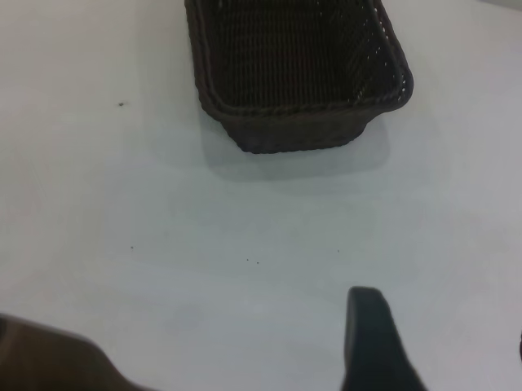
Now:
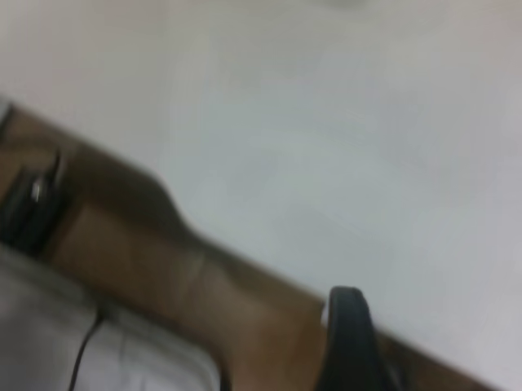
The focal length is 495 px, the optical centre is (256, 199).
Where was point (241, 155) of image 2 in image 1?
[169, 294]
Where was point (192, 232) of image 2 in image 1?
[129, 379]
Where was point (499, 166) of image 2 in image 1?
[394, 264]
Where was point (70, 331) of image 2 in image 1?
out of view
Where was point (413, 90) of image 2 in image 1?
[308, 214]
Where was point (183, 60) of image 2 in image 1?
[105, 221]
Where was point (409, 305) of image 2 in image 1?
out of view
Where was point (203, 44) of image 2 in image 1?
[122, 205]
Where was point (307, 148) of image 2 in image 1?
[229, 277]
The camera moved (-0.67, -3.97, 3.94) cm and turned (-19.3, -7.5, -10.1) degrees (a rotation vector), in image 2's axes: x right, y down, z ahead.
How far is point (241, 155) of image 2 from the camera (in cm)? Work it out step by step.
Match in image 1: (169, 294)
Lens distortion: small
Without the rotation = (169, 294) rotated by (19.3, 7.5, 10.1) degrees = (235, 115)
Parallax in y = 115 - 155 = -40 px
Pixels from centre = 115 - 199 = -84 px
Depth = (focal length · move down - pixels from centre · move ahead) / parallax = (495 · (-3.97) - (-84) · 3.94) / (-40) = (-1965.15 - (-330.96)) / (-40) = -1634.19 / (-40) = 40.9 cm
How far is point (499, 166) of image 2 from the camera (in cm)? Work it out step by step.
Match in image 1: (394, 264)
Lens distortion: small
Without the rotation = (394, 264) rotated by (19.3, 7.5, 10.1) degrees = (469, 126)
Parallax in y = 126 - 166 = -40 px
Pixels from centre = 126 - 199 = -73 px
Depth = (focal length · move down - pixels from centre · move ahead) / parallax = (495 · (-3.97) - (-73) · 3.94) / (-40) = (-1965.15 - (-287.62)) / (-40) = -1677.53 / (-40) = 41.9 cm
